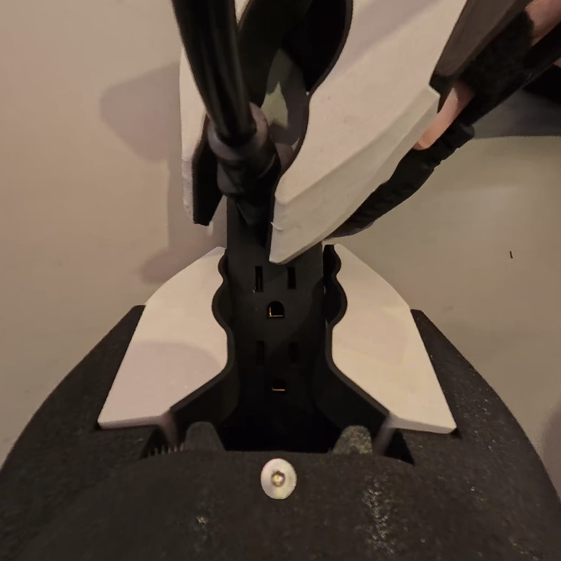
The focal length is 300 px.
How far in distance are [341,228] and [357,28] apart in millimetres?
96

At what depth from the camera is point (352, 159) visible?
0.218 ft

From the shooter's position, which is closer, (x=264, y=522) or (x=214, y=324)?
(x=264, y=522)

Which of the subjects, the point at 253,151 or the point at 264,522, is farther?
the point at 253,151

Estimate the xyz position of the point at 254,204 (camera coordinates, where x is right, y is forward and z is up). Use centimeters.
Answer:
(-0.8, 8.8, 2.3)

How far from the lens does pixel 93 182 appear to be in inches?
5.50

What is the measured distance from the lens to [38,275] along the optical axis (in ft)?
0.422

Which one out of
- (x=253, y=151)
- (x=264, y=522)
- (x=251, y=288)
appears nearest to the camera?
(x=264, y=522)

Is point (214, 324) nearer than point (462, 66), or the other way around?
point (462, 66)

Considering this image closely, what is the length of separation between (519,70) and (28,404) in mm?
201

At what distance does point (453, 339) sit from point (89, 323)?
18.2 cm

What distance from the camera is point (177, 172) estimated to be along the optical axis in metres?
0.149

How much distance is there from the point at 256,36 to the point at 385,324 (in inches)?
3.46

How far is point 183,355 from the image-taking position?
7.7 cm

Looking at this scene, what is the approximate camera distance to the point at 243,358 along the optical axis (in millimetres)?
114

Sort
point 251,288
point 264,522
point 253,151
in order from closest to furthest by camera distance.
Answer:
1. point 264,522
2. point 253,151
3. point 251,288

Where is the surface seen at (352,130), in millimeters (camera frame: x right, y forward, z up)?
(16, 65, 34)

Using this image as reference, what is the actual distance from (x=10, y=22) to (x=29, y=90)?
3.9 centimetres

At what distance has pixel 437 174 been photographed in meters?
0.184

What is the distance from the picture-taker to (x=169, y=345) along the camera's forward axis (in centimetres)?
7.9

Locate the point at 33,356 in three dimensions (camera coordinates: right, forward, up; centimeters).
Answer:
(-10.2, 12.4, -3.1)

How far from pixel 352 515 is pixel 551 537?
3.2 centimetres

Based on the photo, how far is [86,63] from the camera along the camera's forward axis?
148 millimetres
